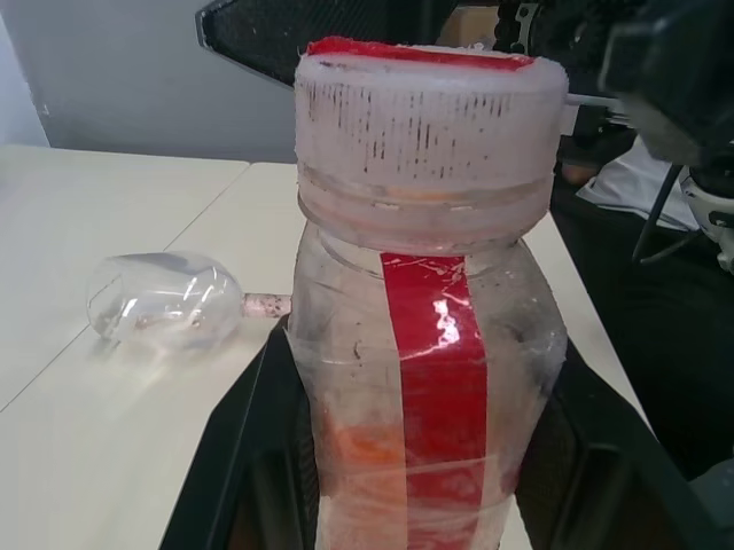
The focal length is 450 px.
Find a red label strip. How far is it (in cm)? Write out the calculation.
Pixel: (431, 314)
Edge pixels: (403, 403), (486, 395)
Size in the image = sqrt((486 - 403)**2 + (403 - 395)**2) = 83 px
Actual size ~ 1.1 cm
Distance = focal length * actual size / size in the image = 450 * 1.1 / 83 = 6.0 cm
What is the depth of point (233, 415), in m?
0.06
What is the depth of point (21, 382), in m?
0.28
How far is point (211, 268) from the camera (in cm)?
29.4
